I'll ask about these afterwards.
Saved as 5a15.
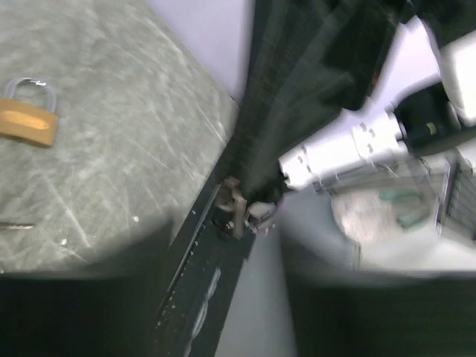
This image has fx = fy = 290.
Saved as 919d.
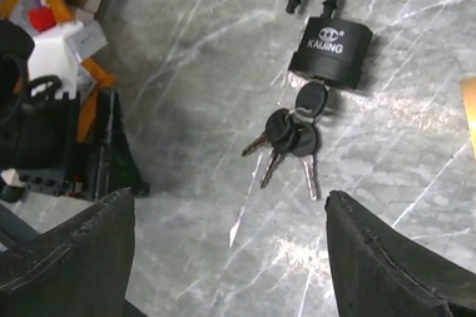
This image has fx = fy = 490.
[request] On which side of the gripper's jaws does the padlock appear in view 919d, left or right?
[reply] right
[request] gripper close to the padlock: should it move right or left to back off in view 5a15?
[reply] right
